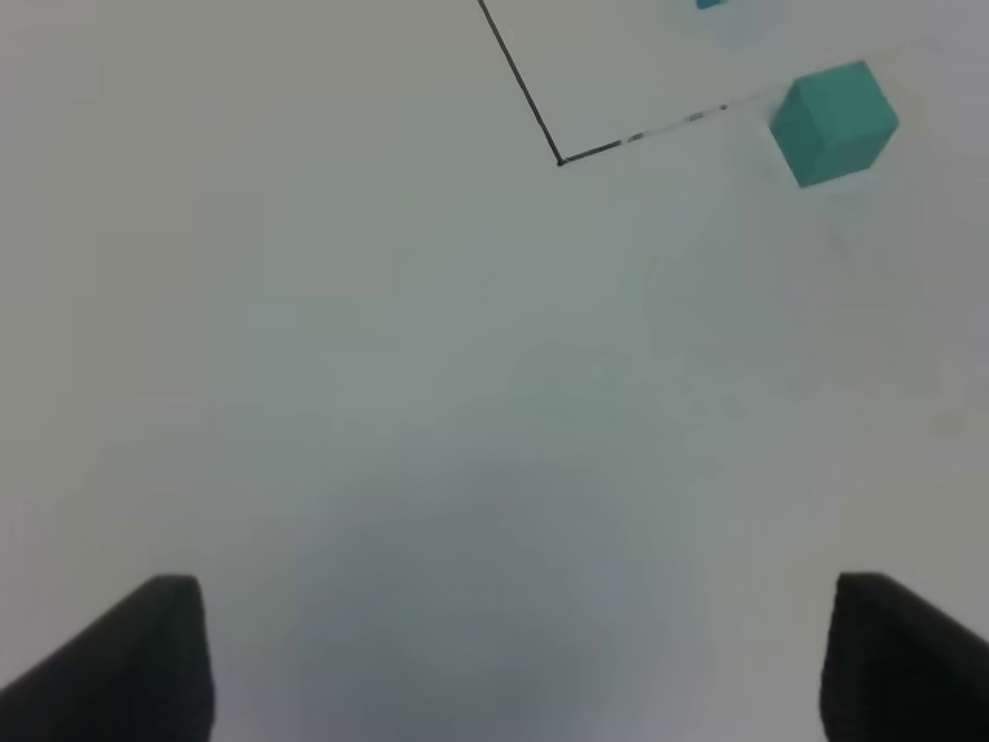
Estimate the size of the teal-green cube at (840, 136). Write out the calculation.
Physical size ≈ 5.6 cm
Endpoints: (809, 77), (858, 170)
Size in the image = √((858 - 809)² + (170 - 77)²) = 105 px
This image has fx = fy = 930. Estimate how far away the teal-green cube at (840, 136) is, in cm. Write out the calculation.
Distance from the camera = focal length × physical size / size in the image = 930 × 5.6 / 105 = 49.6 cm
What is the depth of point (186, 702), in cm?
8.8
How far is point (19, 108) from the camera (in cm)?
48.9
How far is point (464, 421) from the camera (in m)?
0.440
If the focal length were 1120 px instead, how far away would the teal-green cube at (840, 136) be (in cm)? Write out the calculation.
Distance from the camera = focal length × physical size / size in the image = 1120 × 5.6 / 105 = 59.7 cm
